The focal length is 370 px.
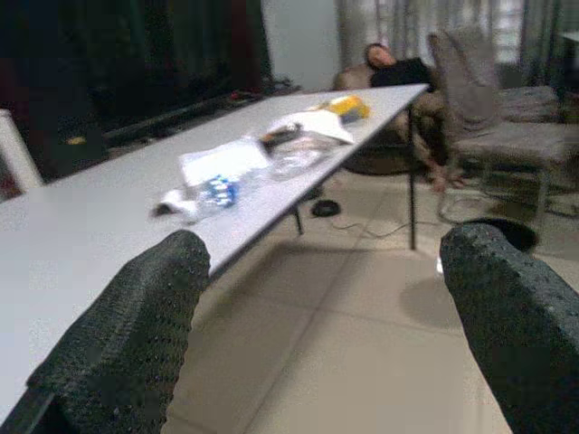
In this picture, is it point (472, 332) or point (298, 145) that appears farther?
point (298, 145)

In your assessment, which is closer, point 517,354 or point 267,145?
point 517,354

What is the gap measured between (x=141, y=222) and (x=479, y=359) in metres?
0.557

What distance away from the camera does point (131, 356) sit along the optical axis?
0.203ft

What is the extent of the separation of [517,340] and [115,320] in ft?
0.242

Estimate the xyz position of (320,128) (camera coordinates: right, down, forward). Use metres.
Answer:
(0.056, -0.183, 0.758)

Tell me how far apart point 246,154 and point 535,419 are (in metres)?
0.612

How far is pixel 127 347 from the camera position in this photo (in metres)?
0.061

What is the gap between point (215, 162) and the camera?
2.081 feet

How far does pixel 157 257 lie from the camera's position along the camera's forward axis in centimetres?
8.0

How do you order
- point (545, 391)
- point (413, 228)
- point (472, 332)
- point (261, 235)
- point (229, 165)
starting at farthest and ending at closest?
1. point (413, 228)
2. point (229, 165)
3. point (261, 235)
4. point (472, 332)
5. point (545, 391)

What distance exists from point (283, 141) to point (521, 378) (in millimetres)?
647

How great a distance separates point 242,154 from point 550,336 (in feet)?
2.019

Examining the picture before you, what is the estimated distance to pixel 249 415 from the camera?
969 mm

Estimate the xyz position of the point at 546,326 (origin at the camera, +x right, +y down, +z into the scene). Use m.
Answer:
(0.043, 0.019, 0.063)

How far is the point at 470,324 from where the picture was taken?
3.46 inches

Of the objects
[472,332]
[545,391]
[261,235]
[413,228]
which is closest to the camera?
[545,391]

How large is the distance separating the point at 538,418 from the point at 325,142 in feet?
2.095

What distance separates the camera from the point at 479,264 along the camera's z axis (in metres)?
0.084

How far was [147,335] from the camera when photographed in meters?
0.067

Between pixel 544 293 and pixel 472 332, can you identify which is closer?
pixel 544 293

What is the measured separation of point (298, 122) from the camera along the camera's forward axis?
2.337 ft

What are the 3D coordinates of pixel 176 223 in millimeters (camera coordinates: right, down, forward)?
(-171, 9, 541)
